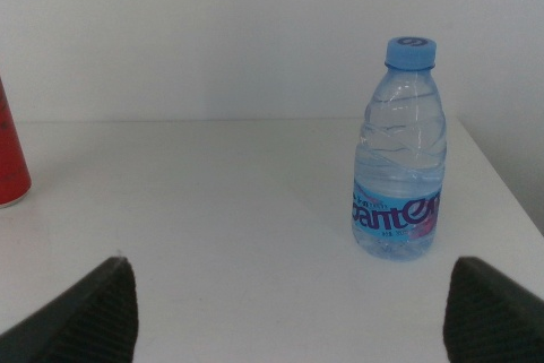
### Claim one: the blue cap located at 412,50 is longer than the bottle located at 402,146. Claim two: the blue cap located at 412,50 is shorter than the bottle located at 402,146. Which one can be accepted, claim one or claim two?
claim two

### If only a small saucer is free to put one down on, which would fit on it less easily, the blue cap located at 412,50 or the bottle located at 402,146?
the bottle

